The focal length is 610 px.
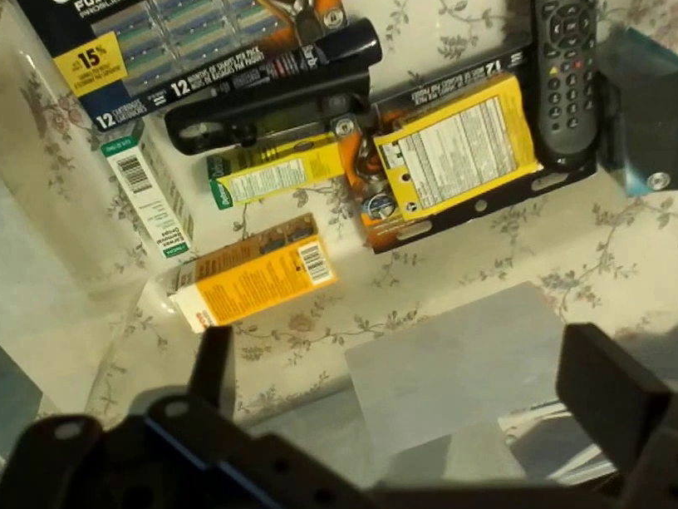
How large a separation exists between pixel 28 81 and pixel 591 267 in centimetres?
51.7

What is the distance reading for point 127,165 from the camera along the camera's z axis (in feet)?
1.44

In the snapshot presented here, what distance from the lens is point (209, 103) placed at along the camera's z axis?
1.394ft

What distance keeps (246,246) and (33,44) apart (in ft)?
0.73

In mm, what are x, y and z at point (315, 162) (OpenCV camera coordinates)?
(-19, -70, 467)

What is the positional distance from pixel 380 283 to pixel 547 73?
22.8 centimetres

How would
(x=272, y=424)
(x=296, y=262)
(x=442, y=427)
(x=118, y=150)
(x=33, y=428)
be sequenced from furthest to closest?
(x=272, y=424) > (x=296, y=262) > (x=118, y=150) > (x=442, y=427) > (x=33, y=428)

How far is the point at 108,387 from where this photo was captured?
576mm

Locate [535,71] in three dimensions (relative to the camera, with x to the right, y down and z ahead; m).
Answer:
(0.143, -0.134, 0.467)

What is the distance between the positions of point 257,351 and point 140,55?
0.985 feet

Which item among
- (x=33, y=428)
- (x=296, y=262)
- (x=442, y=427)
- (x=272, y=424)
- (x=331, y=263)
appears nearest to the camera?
(x=33, y=428)

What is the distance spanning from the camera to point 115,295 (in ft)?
1.75

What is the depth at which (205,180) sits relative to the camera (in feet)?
1.66

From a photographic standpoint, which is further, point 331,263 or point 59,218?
point 331,263

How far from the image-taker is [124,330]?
551 mm

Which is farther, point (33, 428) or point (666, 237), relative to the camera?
point (666, 237)

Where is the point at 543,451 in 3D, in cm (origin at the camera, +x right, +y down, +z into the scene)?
(22.8, 22.1, 70.0)

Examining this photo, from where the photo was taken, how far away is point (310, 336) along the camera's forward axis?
1.967 ft

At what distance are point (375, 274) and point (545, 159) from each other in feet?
0.58

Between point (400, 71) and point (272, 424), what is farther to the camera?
point (272, 424)

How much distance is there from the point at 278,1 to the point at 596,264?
0.39 m

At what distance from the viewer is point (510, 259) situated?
0.59 metres

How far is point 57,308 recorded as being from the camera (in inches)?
14.67
